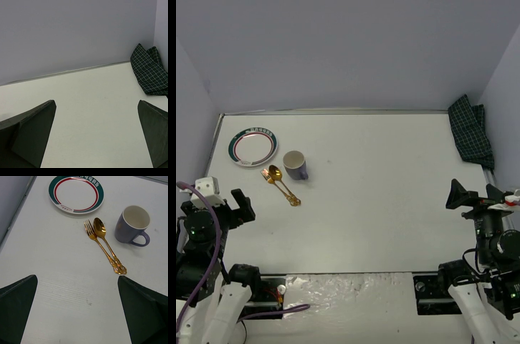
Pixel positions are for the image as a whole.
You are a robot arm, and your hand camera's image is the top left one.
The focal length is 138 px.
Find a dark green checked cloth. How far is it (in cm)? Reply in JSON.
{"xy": [152, 73], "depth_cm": 61.8}
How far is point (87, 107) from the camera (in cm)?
57.6
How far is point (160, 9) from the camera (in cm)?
60.8
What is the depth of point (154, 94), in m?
0.56
